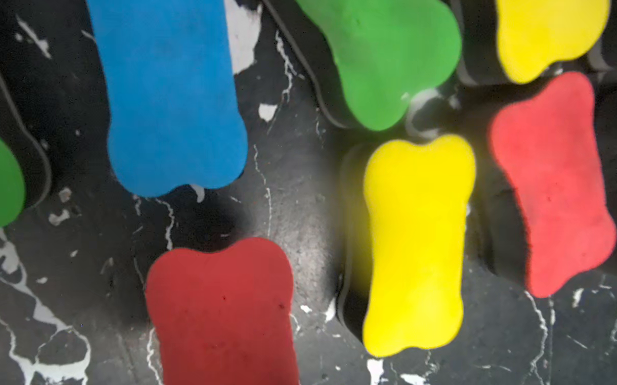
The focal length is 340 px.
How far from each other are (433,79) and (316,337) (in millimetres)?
95

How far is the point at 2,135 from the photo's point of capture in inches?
2.95

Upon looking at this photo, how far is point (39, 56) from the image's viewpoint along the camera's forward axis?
0.089 metres

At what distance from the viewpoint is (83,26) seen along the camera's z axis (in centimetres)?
9.2

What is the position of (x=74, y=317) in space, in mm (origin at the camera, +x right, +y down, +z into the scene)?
(-81, 41, 104)

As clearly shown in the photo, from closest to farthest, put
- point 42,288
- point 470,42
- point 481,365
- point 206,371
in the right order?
point 206,371 < point 42,288 < point 470,42 < point 481,365

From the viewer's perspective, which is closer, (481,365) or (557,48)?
(557,48)

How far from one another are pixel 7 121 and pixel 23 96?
0.54 inches

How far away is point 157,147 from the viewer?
0.089 m

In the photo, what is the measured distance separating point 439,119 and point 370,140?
2.8 cm

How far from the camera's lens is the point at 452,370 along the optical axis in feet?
0.539

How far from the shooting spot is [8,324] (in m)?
0.097

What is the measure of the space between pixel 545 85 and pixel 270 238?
9.8 centimetres

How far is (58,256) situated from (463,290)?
0.517 feet

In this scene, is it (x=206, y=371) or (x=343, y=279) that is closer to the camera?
(x=206, y=371)

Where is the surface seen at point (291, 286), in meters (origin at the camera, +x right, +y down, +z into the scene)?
(-0.005, 0.024, 0.093)

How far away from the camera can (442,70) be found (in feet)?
0.364

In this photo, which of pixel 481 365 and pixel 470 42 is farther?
pixel 481 365

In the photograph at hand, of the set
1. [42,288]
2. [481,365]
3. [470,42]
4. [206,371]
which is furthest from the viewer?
[481,365]

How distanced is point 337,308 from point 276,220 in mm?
43

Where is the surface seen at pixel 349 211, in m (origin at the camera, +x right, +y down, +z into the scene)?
(0.013, 0.007, 0.124)

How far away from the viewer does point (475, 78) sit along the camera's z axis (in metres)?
0.130

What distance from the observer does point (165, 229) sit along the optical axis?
110 mm
